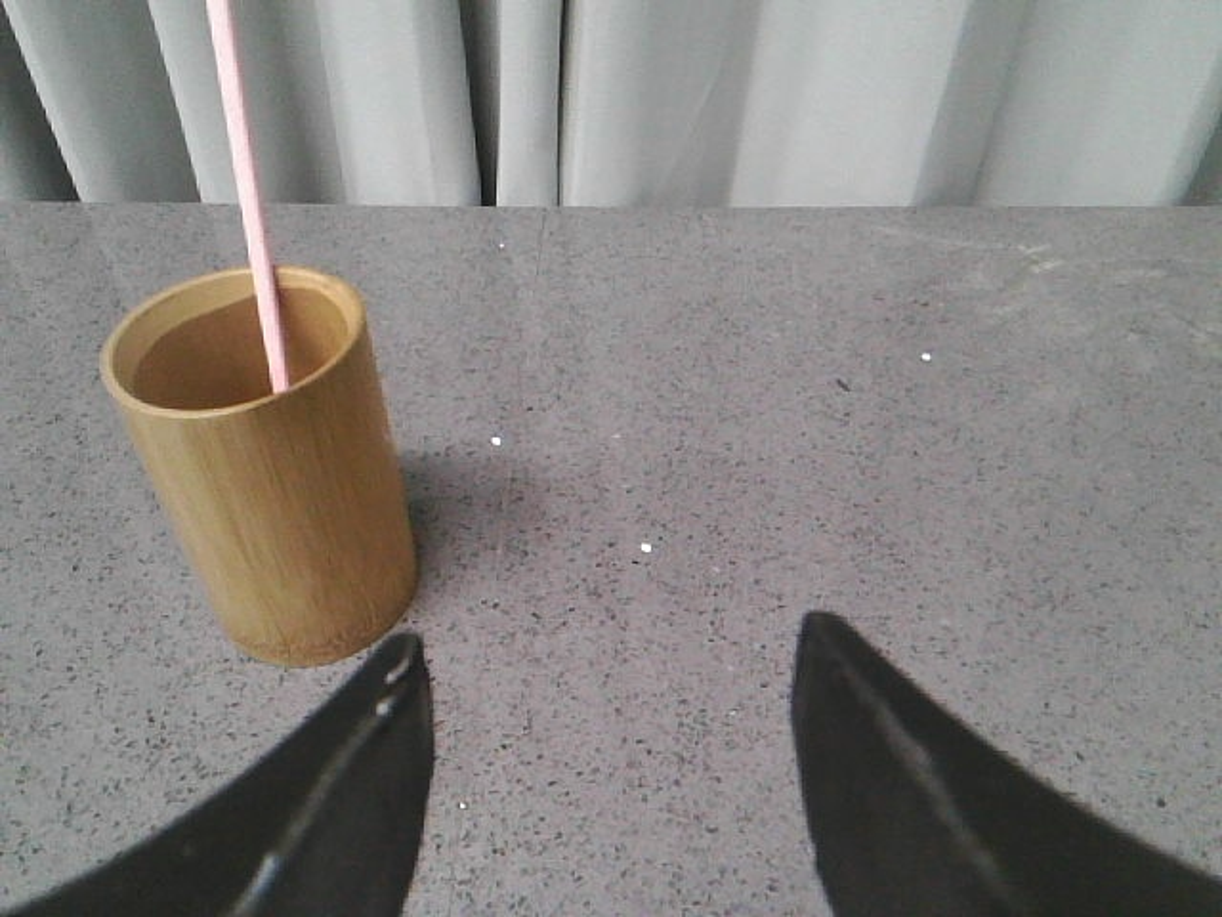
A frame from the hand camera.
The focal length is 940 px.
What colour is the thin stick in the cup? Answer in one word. Pink
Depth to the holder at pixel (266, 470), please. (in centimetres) 28.6 centimetres
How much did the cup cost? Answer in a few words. Can't tell from the photo.
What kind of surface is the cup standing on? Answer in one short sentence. It is standing on a flat grey speckled surface.
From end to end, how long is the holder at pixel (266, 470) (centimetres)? 14.5 centimetres
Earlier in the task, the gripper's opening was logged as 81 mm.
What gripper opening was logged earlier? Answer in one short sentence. The gripper opening was logged as 81 mm.
